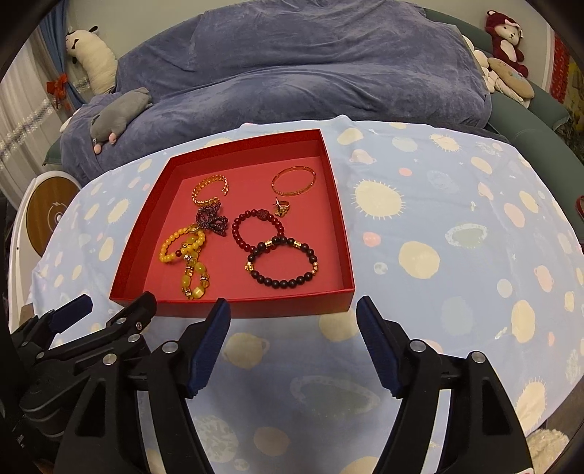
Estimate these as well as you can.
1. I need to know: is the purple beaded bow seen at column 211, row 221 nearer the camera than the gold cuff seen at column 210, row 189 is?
Yes.
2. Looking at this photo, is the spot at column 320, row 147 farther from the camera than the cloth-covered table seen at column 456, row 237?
Yes.
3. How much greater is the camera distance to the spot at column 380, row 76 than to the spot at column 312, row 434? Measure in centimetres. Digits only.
55.4
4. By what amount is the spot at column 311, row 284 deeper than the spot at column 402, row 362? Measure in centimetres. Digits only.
14.6
